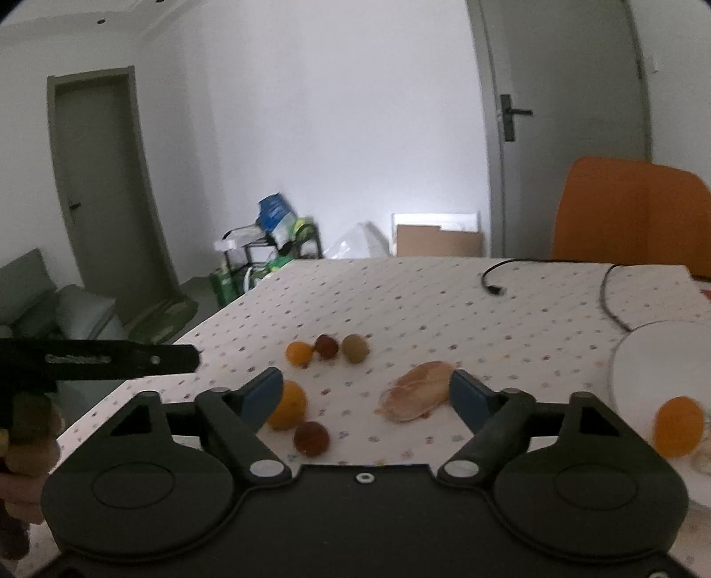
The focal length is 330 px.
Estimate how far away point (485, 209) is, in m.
1.603
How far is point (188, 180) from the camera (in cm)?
221.1
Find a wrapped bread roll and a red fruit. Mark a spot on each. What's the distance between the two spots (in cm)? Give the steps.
Wrapped bread roll: pixel (420, 390), depth ≈ 24.8 cm
Red fruit: pixel (312, 438), depth ≈ 21.5 cm
Offset in the image plane ≈ 8.3 cm
Depth offset = 24.8 − 21.5 = 3.3 cm
Total distance = √(offset in the image plane² + depth offset²) = √(8.3² + 3.3²) = 8.9 cm
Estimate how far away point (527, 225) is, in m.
1.532
